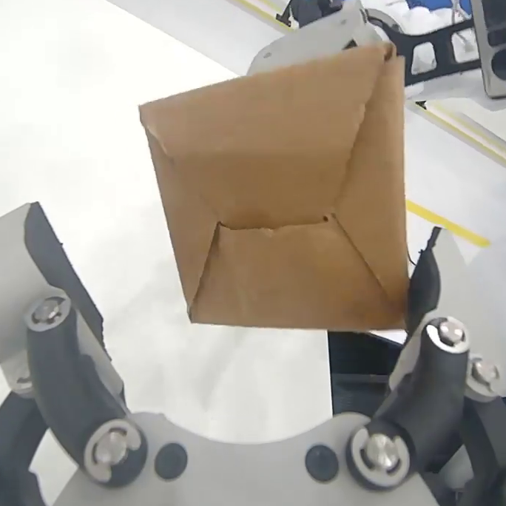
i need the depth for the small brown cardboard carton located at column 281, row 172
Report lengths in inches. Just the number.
4.3
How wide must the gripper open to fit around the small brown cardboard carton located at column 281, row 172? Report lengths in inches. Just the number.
3.1
